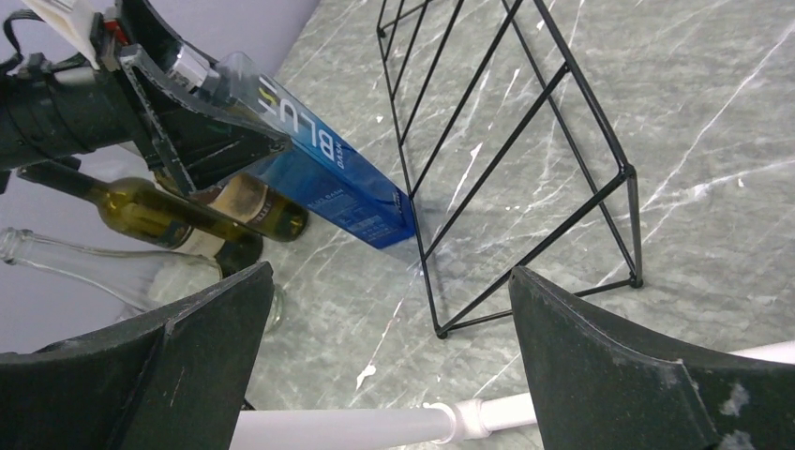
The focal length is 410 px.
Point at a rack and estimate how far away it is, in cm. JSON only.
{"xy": [624, 177], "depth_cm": 20.4}
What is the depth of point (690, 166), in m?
0.380
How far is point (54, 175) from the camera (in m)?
0.430
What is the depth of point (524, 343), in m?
0.130
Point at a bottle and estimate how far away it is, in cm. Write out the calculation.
Position in the image: (147, 215)
Edge pixels: (129, 236), (151, 183)
Apparent span = √((151 - 129)² + (236 - 183)²) = 57 px
Actual span ≈ 7.2 cm
Depth = focal length × actual span / apparent span = 410 × 7.2 / 57 = 51.8 cm
